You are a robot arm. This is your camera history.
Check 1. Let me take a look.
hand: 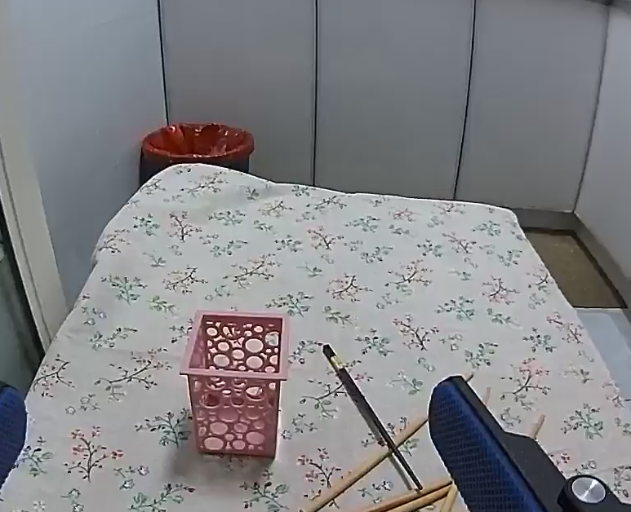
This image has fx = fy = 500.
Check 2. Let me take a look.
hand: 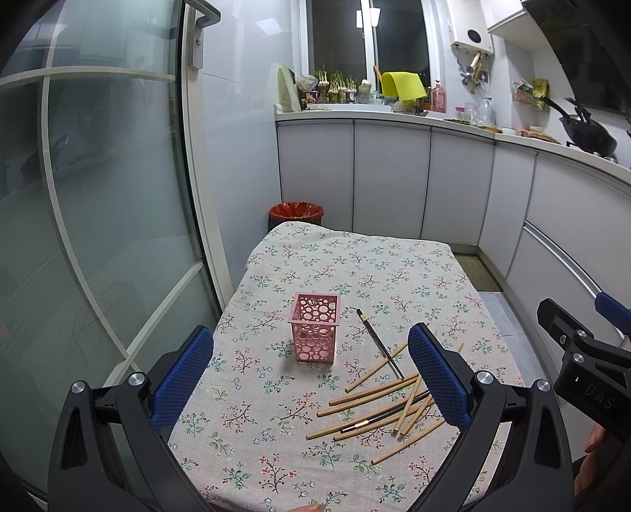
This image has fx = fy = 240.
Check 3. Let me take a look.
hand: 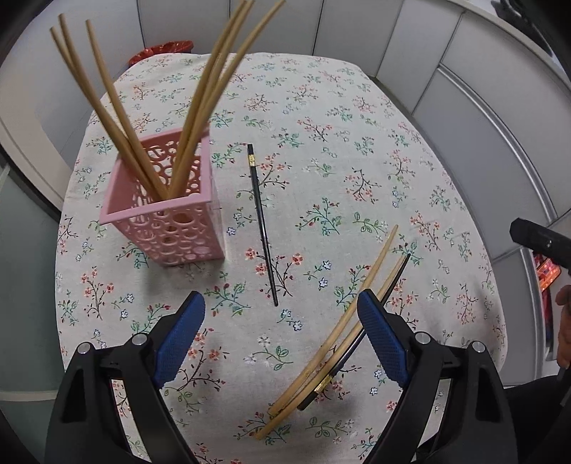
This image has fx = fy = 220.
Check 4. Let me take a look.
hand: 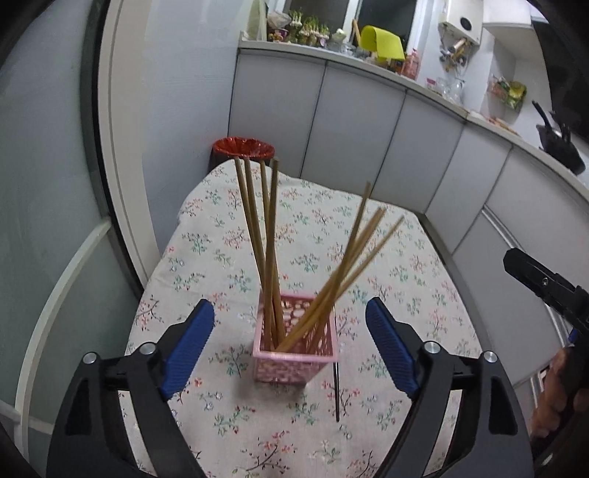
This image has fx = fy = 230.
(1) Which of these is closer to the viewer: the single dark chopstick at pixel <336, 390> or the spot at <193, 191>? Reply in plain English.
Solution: The single dark chopstick at pixel <336, 390> is closest.
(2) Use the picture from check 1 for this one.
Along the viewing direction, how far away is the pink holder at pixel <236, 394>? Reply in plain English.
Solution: About 355 mm.
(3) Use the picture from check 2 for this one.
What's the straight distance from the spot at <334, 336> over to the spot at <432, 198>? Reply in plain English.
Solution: Looks like 1103 mm.
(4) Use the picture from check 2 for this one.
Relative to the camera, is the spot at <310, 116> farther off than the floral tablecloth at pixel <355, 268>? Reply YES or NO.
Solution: YES
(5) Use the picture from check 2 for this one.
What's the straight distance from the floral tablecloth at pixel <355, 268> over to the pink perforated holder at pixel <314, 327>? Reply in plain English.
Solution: Best guess: 325 mm.
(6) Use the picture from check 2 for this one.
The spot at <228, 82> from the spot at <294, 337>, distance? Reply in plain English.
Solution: It comes to 797 mm.
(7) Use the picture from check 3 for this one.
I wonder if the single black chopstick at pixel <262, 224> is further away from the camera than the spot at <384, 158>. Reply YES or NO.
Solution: NO
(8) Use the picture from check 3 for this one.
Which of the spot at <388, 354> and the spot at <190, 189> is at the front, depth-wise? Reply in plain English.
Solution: The spot at <388, 354> is the nearer one.
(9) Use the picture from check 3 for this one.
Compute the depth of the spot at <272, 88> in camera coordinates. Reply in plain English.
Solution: About 332 mm.
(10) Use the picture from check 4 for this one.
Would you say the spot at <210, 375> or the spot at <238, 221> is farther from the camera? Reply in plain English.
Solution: The spot at <238, 221>, by depth.
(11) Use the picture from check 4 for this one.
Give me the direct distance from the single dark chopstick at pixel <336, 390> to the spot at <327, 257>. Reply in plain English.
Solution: 244 mm or so.
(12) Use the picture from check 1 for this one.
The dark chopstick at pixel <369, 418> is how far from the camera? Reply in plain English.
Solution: That's 441 mm.
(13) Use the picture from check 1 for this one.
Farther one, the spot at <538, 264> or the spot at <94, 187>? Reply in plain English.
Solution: My answer is the spot at <94, 187>.
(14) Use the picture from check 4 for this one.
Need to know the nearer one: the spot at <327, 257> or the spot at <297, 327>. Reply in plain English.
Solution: It's the spot at <297, 327>.
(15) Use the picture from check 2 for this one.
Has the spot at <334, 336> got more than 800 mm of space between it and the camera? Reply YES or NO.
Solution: NO
